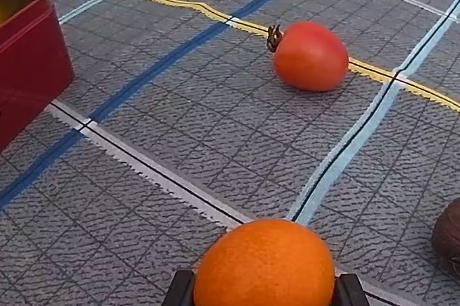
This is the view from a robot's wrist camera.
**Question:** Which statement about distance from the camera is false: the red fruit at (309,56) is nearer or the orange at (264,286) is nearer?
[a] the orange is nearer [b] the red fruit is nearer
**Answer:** [b] the red fruit is nearer

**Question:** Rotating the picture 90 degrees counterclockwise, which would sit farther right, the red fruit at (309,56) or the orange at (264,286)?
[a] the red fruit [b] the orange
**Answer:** [b] the orange

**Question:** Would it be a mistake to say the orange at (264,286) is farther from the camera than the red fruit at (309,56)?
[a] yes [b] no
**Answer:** [a] yes

